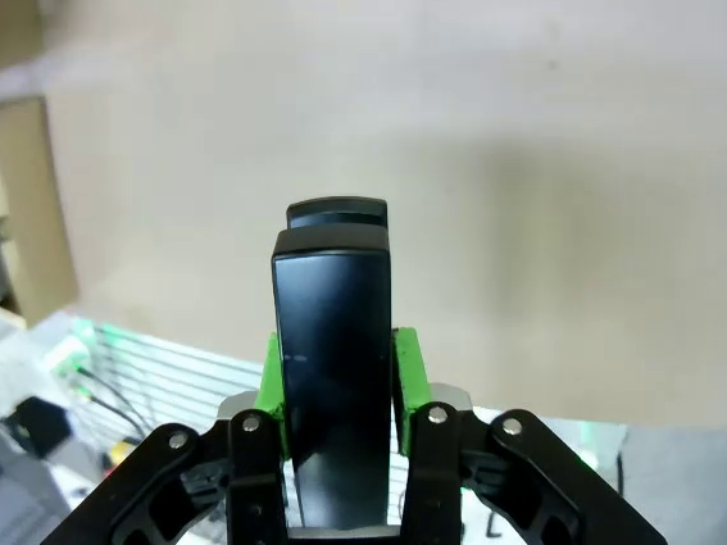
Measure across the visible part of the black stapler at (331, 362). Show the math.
Actual size: about 2.7 cm
Edge pixels: (281, 366), (389, 359)
Size in the image = sqrt((389 - 281)^2 + (366 - 359)^2) = 108 px
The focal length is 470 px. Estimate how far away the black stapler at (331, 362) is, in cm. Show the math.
Depth = focal length * actual size / size in the image = 470 * 2.7 / 108 = 11.8 cm
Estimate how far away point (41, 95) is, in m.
0.416
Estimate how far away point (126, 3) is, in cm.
34.0
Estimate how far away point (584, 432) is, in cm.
43.8
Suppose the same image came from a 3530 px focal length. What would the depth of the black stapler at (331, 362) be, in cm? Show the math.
Depth = focal length * actual size / size in the image = 3530 * 2.7 / 108 = 88.2 cm
